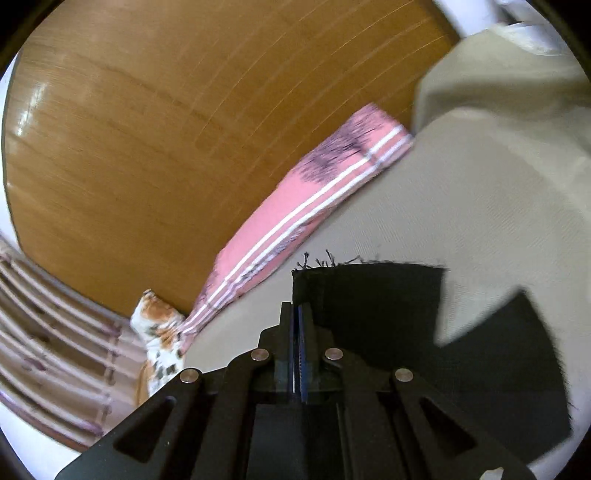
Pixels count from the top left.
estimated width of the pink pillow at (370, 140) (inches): 5.3
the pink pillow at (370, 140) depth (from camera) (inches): 14.7
